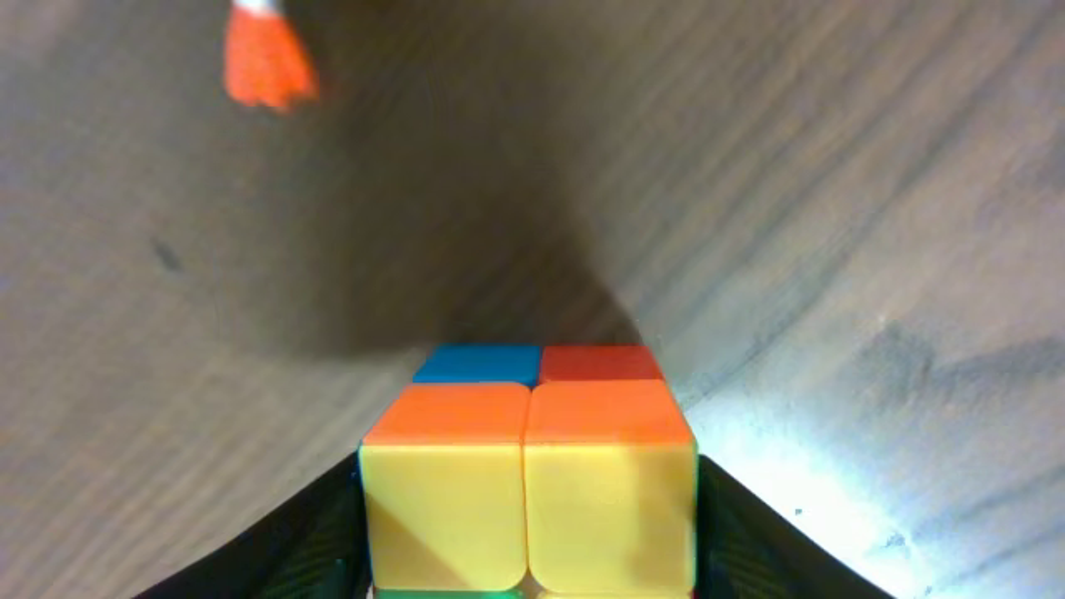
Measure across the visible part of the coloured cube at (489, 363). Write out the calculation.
Physical size ~ 2.4 cm
Endpoints: (427, 361), (539, 366)
Apparent size = sqrt((539 - 427)**2 + (366 - 361)**2) = 112 px
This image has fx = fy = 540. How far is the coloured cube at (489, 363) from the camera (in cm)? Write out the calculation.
Distance = focal length * physical size / apparent size = 540 * 2.4 / 112 = 11.6 cm
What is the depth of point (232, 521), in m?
0.142
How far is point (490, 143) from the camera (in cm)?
12.0
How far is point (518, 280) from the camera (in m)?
0.125
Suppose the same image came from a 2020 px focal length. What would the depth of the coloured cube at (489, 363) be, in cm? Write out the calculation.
Distance = focal length * physical size / apparent size = 2020 * 2.4 / 112 = 43.3 cm
